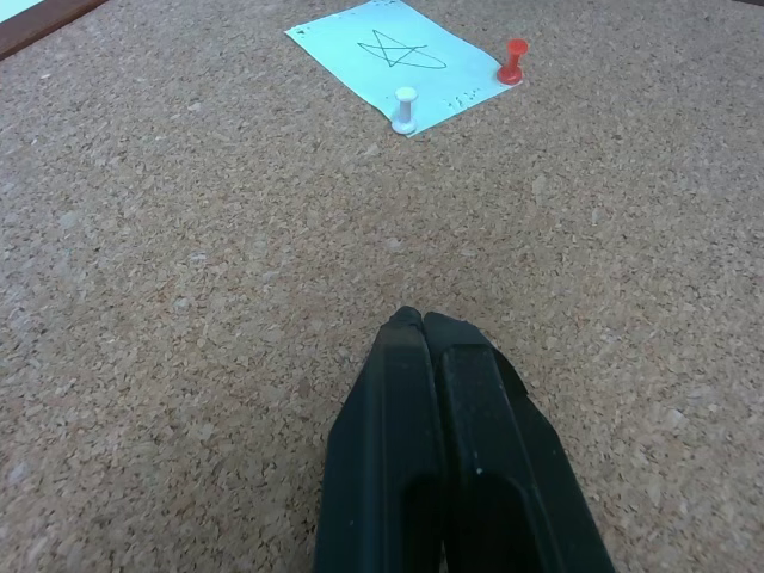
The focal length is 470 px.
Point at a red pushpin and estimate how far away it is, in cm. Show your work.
Location: (513, 59)
Endpoints: (508, 83), (516, 39)
Size in the image = sqrt((516 - 508)**2 + (83 - 39)**2) = 45 px
Physical size ~ 1.4 cm
Distance from the camera = focal length * physical size / size in the image = 470 * 1.4 / 45 = 14.6 cm
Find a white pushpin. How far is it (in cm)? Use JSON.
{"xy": [406, 108], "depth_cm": 14.4}
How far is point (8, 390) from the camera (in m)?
0.101
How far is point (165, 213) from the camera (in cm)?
12.9
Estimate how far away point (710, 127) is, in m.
0.151
